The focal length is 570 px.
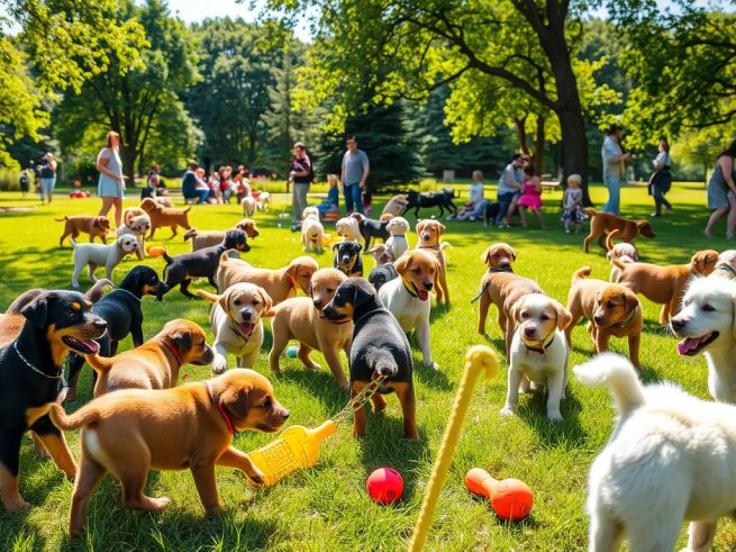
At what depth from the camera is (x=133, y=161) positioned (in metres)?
54.3

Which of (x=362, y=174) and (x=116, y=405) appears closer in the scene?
(x=116, y=405)

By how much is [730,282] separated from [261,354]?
15.5 ft

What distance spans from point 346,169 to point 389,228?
25.4ft

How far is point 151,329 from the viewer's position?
24.1ft

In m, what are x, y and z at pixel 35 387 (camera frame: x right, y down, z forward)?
(-2.03, 0.68, 3.57)

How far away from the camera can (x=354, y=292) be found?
16.0 ft

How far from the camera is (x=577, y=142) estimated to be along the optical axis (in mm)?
21698

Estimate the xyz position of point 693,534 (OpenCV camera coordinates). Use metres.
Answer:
(1.69, 1.34, 2.92)

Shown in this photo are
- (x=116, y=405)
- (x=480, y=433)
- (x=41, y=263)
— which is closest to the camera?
(x=116, y=405)

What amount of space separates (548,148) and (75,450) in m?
69.9

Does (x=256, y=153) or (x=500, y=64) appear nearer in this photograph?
(x=500, y=64)

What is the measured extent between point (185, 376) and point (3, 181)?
1834 inches

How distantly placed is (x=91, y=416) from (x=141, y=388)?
84cm

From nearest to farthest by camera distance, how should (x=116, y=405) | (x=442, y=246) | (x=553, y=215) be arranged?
(x=116, y=405)
(x=442, y=246)
(x=553, y=215)

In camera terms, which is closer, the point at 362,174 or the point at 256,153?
the point at 362,174

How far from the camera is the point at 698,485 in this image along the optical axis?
232cm

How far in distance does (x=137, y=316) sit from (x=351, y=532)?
12.4 ft

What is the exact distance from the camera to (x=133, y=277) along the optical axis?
243 inches

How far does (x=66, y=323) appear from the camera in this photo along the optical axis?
3678 millimetres

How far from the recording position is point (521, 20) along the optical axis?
25.9m

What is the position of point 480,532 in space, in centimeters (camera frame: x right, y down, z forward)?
(64, 145, 323)

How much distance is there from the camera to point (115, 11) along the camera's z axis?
55.0 ft
